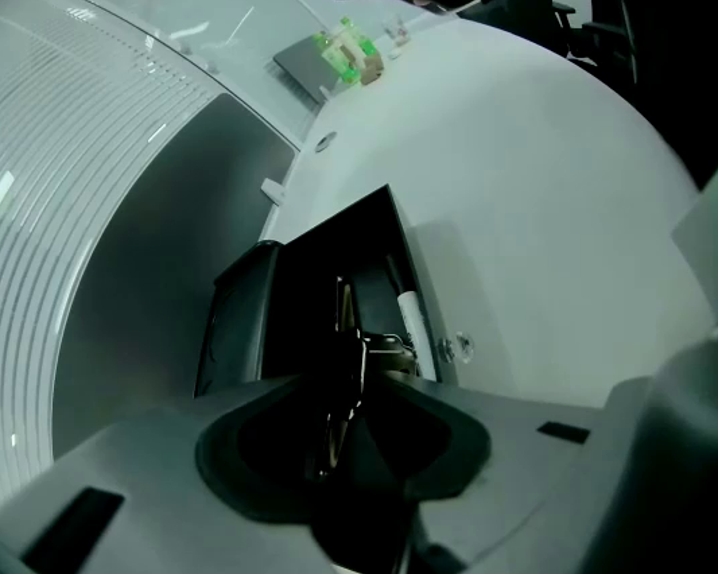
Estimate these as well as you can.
estimated depth of pixel (247, 294) (centimeters): 18.2
pixel (280, 131) z distance from camera (centimeters): 43.2
camera range to pixel (179, 376) (centimeters): 22.2
point-to-point distance pixel (447, 322)–pixel (166, 329) (centimeters): 34.7
foreground pick, pixel (423, 100) vs pixel (166, 329): pixel (166, 329)
pixel (280, 131) ↔ pixel (423, 100) distance (centimeters): 38.3
pixel (447, 322) depth (centimeters): 14.1
depth to pixel (368, 117) (centimeters): 33.5
